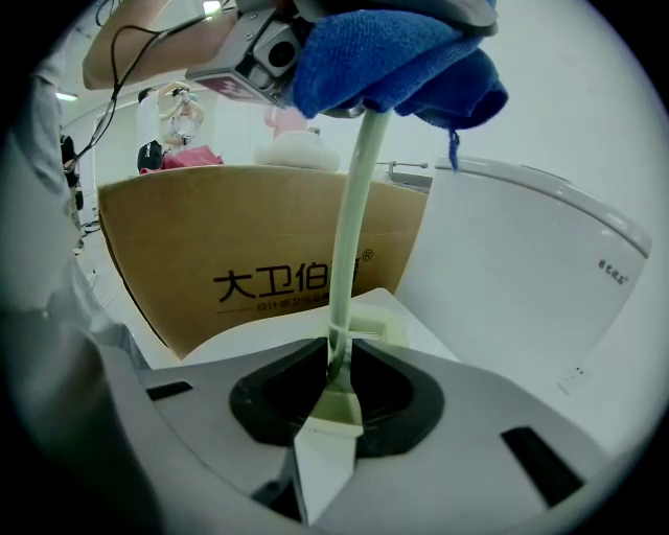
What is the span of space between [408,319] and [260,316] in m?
0.33

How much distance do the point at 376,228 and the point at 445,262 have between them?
193 millimetres

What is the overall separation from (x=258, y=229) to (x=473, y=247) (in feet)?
1.20

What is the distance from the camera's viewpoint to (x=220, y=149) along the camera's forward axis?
1.07 metres

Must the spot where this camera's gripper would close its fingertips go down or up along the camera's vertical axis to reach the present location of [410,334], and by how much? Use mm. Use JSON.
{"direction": "down", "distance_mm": 71}

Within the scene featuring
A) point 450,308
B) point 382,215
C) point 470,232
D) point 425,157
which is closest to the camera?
point 470,232

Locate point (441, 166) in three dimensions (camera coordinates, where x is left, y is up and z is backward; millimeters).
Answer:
(-188, 173, -225)

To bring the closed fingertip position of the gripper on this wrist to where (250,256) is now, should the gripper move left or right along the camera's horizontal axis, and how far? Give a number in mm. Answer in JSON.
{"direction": "left", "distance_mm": 163}

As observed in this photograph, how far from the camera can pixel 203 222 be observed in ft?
0.72

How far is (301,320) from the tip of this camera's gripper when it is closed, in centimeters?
17.2

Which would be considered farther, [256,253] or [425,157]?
[425,157]

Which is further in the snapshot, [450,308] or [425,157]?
[425,157]

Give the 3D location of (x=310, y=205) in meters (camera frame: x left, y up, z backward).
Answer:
(0.049, 0.112, -0.291)

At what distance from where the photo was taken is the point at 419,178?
0.47m

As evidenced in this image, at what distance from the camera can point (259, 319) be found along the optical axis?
358mm

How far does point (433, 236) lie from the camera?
0.27m

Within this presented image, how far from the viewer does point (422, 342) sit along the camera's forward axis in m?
0.23

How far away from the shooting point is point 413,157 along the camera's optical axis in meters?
0.49

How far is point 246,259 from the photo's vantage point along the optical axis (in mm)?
287

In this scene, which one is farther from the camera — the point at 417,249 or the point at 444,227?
the point at 417,249

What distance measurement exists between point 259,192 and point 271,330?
0.765ft

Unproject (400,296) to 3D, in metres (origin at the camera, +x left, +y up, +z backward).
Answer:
(-0.148, -0.076, -0.343)

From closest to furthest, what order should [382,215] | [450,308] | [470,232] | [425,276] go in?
[470,232] → [450,308] → [425,276] → [382,215]

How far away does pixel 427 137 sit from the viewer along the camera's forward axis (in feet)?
1.38

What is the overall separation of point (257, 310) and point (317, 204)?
0.921 feet

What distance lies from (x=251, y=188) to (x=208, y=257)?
0.15 metres

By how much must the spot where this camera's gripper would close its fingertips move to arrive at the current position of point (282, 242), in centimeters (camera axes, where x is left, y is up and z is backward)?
(10.1, 9.4, -19.8)
